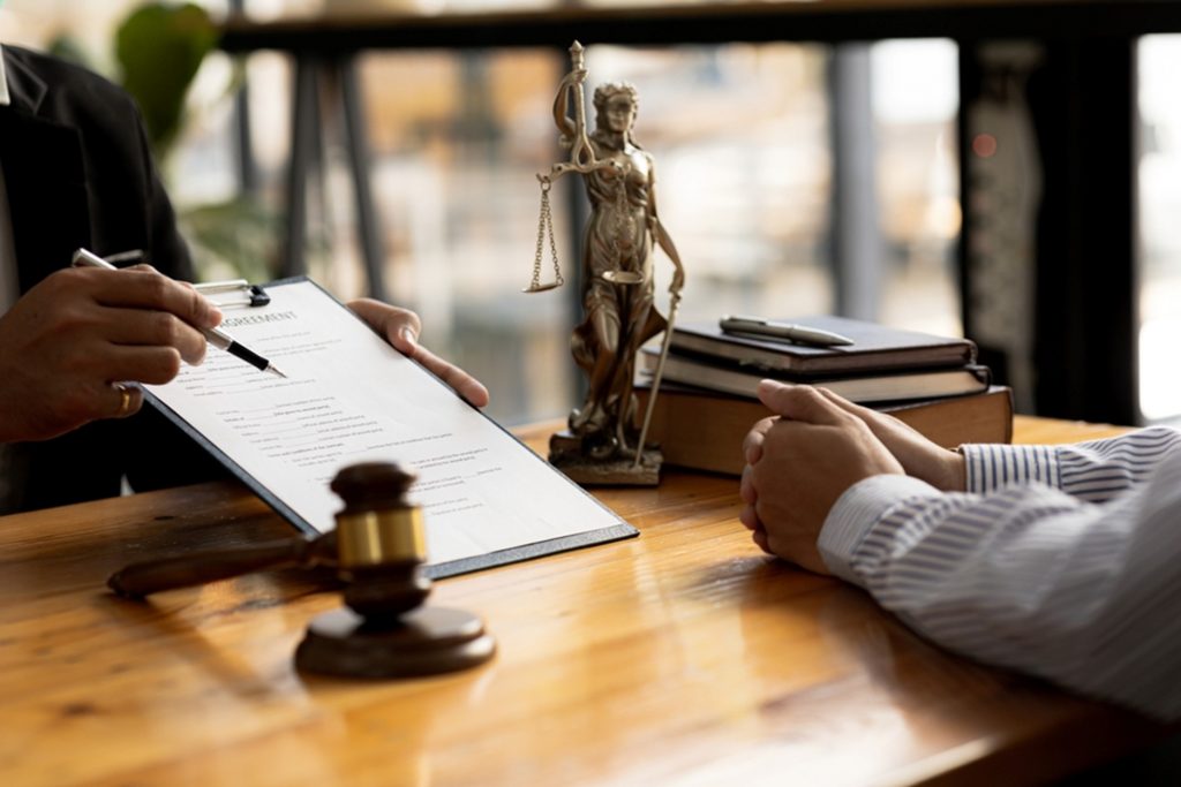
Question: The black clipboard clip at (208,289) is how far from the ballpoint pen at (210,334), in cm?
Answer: approx. 10 cm

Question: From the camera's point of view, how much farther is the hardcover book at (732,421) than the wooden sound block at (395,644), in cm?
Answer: approx. 37 cm

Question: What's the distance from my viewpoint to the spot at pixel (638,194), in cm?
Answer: approx. 145 cm

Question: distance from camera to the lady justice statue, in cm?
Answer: approx. 145 cm

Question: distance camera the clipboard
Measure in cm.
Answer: approx. 139 cm

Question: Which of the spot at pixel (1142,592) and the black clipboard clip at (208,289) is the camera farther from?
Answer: the black clipboard clip at (208,289)

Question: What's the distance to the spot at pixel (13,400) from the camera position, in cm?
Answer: approx. 136 cm

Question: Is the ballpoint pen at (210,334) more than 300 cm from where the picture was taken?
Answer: no

